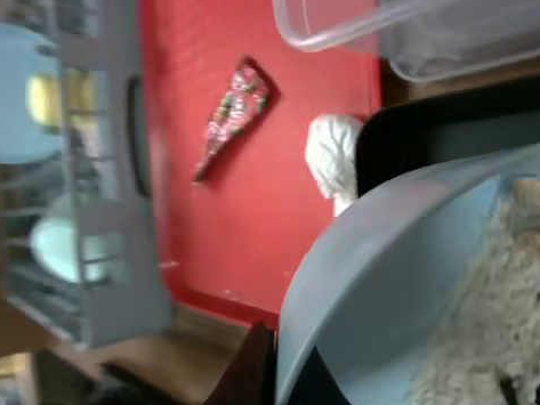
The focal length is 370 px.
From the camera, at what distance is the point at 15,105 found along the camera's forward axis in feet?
1.62

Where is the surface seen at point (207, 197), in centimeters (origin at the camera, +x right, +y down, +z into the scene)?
(-6.5, -0.5, 38.7)

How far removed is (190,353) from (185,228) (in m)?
0.15

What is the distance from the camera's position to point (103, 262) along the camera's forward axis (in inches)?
16.44

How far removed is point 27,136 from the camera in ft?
1.62

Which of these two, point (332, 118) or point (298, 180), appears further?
point (298, 180)

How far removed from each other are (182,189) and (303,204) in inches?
7.02

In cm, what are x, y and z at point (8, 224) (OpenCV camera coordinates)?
(-50.2, 4.2, 71.7)

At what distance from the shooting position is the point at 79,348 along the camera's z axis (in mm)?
420

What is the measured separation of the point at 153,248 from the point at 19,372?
5.207 feet

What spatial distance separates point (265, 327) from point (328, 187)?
171mm

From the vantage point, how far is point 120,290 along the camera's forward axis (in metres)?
0.42

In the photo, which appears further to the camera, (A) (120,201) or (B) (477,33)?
(A) (120,201)

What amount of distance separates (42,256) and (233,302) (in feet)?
0.82

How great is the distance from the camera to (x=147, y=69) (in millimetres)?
435

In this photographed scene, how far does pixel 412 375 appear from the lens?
114 millimetres

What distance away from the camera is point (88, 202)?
410 millimetres

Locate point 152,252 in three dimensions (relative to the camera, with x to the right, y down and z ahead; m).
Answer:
(-0.141, 0.061, 0.449)

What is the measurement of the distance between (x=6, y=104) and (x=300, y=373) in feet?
1.89

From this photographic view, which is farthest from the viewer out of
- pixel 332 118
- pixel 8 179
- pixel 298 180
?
pixel 8 179

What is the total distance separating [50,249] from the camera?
438 millimetres

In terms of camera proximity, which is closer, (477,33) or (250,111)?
(477,33)

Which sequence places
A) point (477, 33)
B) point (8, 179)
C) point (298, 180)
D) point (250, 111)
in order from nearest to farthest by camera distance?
point (477, 33), point (298, 180), point (250, 111), point (8, 179)
